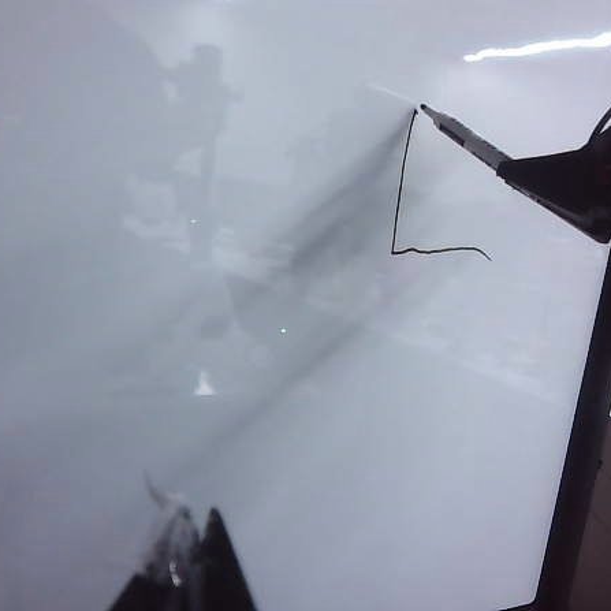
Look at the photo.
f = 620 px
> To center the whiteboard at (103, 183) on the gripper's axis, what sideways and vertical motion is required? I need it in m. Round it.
Left: 0.10 meters, then down: 0.07 meters.
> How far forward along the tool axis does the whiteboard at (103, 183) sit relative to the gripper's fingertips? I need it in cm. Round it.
About 35 centimeters.
